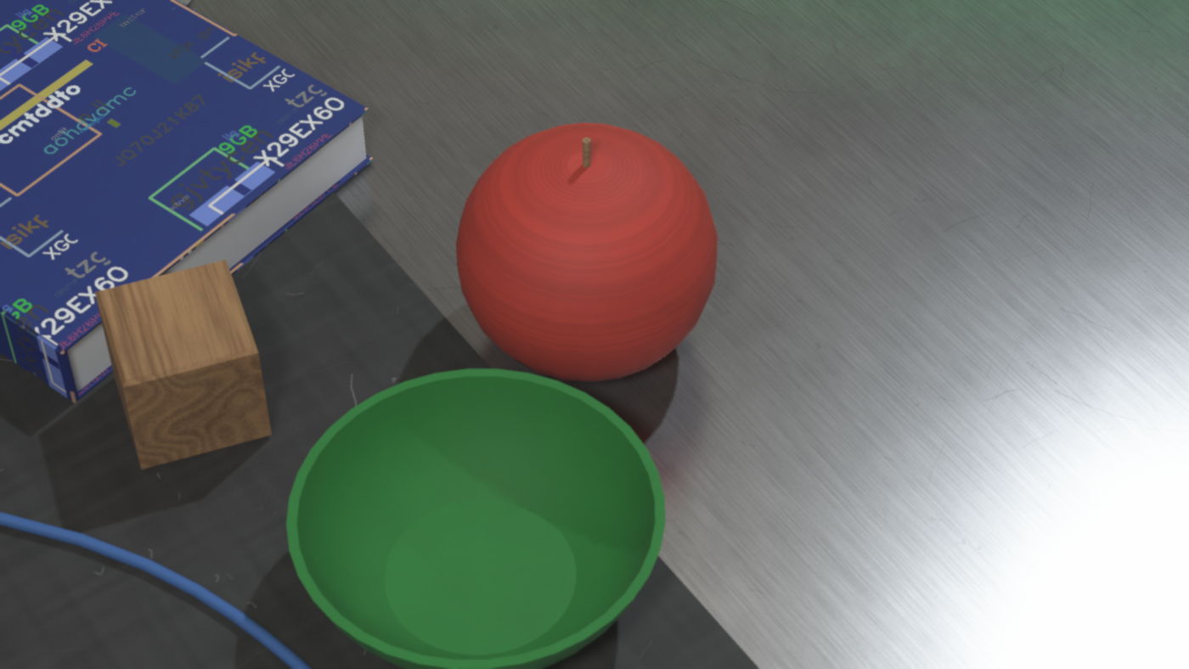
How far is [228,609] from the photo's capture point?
0.698m

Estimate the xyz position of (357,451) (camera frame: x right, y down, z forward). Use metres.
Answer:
(-0.071, 0.035, 0.711)

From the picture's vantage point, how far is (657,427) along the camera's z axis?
75.2 cm

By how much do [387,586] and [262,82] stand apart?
20.9cm

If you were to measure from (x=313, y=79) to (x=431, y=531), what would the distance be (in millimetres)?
190

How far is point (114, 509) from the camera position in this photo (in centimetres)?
72.8

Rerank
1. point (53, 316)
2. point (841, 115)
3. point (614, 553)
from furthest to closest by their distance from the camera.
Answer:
point (841, 115), point (53, 316), point (614, 553)

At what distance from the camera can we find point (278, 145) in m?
0.802

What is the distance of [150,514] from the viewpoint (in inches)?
28.62

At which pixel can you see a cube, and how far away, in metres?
(184, 363), 0.713 metres

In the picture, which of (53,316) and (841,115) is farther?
(841,115)

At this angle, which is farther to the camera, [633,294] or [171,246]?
[171,246]

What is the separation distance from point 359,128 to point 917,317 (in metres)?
0.204

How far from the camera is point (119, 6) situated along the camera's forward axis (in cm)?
85.1

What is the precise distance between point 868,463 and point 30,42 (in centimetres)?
33.5

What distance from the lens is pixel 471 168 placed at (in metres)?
0.832

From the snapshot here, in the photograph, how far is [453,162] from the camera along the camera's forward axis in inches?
32.82

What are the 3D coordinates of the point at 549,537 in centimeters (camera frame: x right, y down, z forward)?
(-1.4, 6.2, 71.6)
